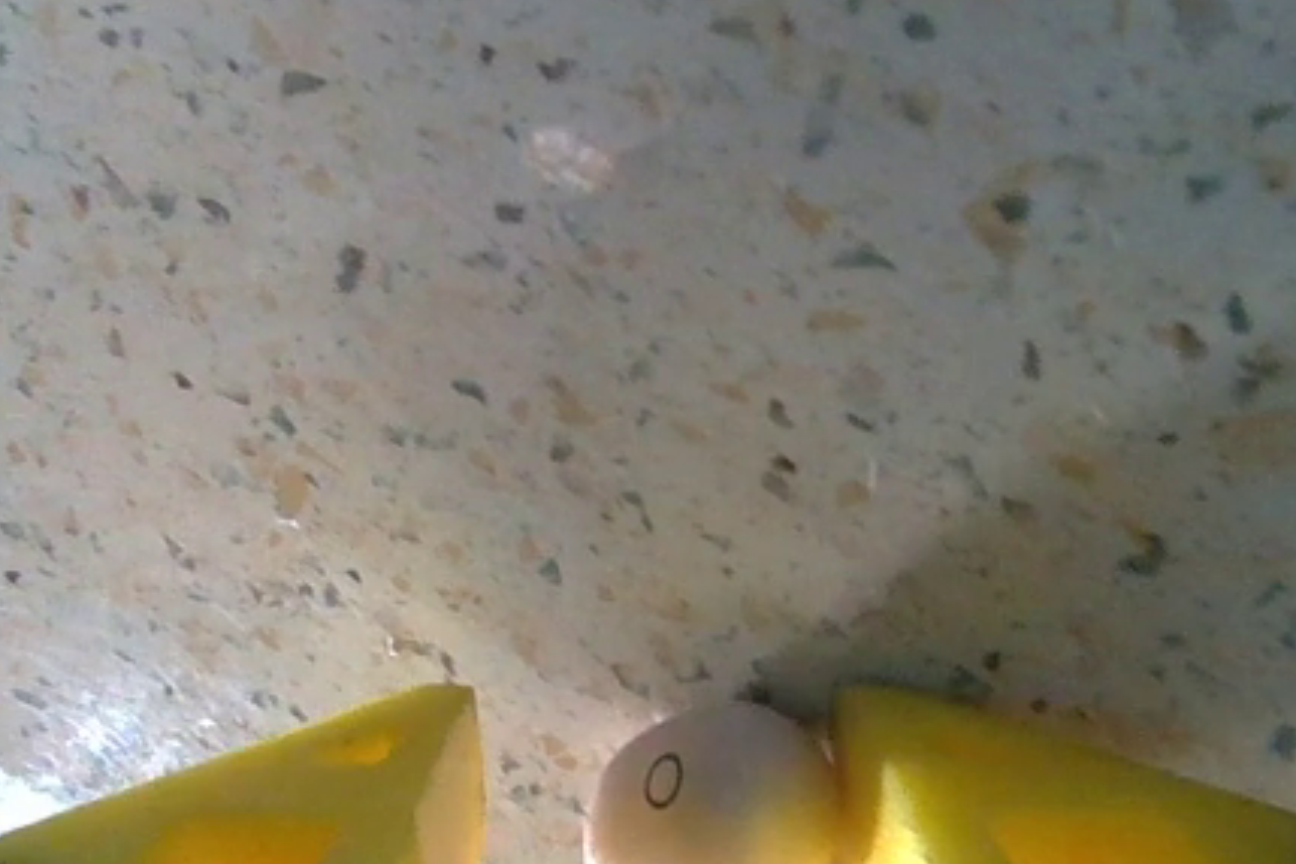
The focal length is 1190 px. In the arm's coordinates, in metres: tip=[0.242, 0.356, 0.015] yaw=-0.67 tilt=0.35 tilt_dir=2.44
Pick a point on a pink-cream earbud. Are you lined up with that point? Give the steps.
Pink-cream earbud: at (714, 814)
Spot straight below the gripper: (653, 744)
Offset right in the image ~ 0.007 m
Offset up in the image ~ 0.001 m
Image right, in the arm's axes = (cos(yaw), sin(yaw)) = (cos(-0.67), sin(-0.67)) = (0.784, -0.621)
Image up, in the arm's axes = (-sin(yaw), cos(yaw)) = (0.621, 0.784)
Move = offset right * image right + offset up * image up = 0.007 * (0.784, -0.621) + 0.001 * (0.621, 0.784) = (0.006, -0.004) m
Goal = tip + move = (0.242, 0.356) + (0.006, -0.004) = (0.248, 0.352) m
Length of the move = sqrt(0.006**2 + (-0.004)**2) = 0.007 m
Lined up (within 0.02 m)? 0.007 < 0.02, so yes
